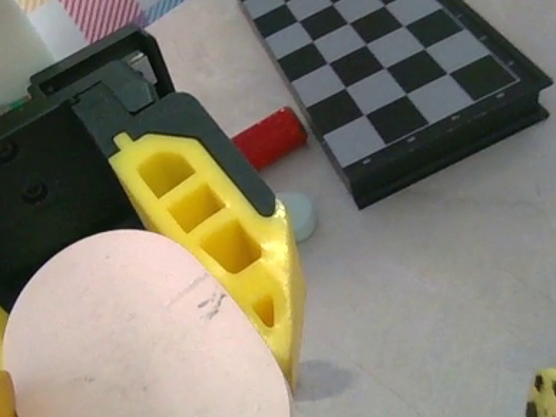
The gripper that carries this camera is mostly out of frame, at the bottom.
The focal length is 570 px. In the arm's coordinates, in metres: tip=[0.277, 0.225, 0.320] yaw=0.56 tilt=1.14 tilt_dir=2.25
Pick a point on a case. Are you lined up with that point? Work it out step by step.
Case: pixel (152, 394)
Where the gripper would land if lowered straight down: (274, 400)
Error right in the image ≈ -0.019 m
Error up in the image ≈ 0.000 m
Image right, in the arm's axes = (cos(yaw), sin(yaw)) = (cos(0.56), sin(0.56)) = (0.847, 0.531)
Image up, in the arm's axes = (-sin(yaw), cos(yaw)) = (-0.531, 0.847)
Move = error right × image right + error up × image up = -0.019 × (0.847, 0.531) + 0.000 × (-0.531, 0.847) = (-0.016, -0.010) m
New position = tip + move = (0.277, 0.225) + (-0.016, -0.010) = (0.261, 0.215) m
Distance to move = √((-0.016)² + (-0.010)²) = 0.019 m
Lined up (within 0.02 m)? 0.019 < 0.02, so yes
